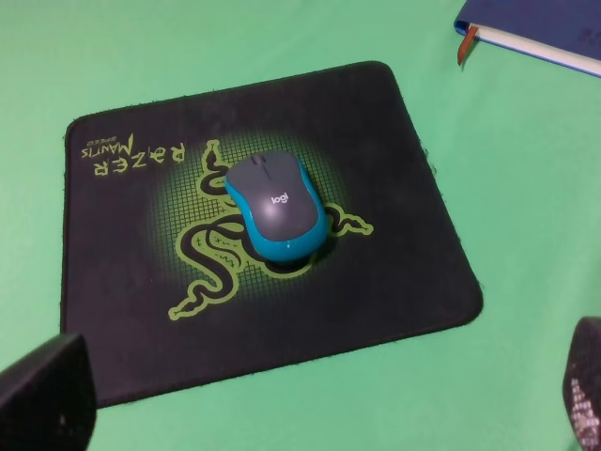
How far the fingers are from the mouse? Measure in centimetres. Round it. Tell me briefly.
Looks like 26 centimeters.

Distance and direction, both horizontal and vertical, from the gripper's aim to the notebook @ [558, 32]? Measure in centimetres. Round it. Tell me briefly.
20 centimeters right and 4 centimeters up, then it's aligned.

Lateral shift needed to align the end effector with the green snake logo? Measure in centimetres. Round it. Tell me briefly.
Close to 7 centimeters left.

